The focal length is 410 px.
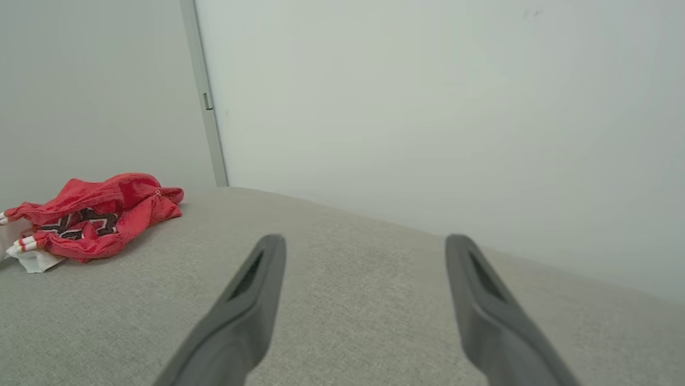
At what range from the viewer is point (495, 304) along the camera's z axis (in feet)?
0.255

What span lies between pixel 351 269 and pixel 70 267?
0.310 m

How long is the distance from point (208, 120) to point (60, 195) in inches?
20.09

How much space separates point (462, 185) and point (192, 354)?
1.925ft

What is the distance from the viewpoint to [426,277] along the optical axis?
1.260 ft

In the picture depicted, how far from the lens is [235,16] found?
0.814m

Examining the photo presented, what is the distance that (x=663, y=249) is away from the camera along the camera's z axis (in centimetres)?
47.0

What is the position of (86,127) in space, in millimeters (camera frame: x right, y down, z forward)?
(-461, -118, 747)

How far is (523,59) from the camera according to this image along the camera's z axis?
0.521 m

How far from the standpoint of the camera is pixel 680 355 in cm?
27.3

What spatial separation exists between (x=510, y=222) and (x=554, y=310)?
0.877 ft

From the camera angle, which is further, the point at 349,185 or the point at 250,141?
the point at 250,141

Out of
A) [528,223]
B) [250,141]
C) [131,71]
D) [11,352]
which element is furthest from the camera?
[250,141]

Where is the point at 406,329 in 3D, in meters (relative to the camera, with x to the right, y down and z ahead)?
(0.051, 0.108, 0.312)

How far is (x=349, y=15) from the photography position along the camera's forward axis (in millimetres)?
661

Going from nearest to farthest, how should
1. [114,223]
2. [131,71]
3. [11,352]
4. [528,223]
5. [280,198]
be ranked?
[11,352] → [114,223] → [528,223] → [280,198] → [131,71]

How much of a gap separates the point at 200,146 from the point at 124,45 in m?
0.246

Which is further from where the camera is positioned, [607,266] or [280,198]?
[280,198]

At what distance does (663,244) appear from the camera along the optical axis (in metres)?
0.468

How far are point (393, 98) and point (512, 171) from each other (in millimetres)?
218

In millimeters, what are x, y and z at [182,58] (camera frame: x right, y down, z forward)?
(-328, -277, 862)

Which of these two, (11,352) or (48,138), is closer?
(11,352)

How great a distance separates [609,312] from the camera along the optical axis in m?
0.330
